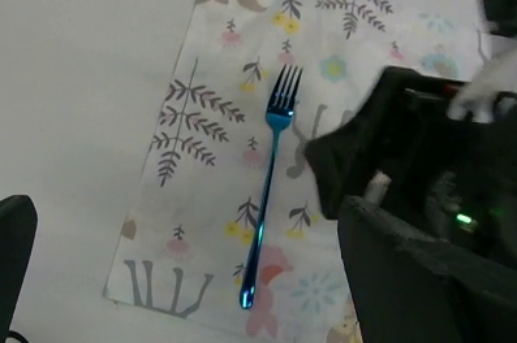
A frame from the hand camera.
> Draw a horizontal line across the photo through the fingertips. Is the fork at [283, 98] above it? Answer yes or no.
yes
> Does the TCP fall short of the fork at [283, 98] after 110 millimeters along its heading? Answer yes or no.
yes
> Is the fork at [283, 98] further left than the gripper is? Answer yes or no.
no
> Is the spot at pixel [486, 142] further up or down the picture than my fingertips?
up
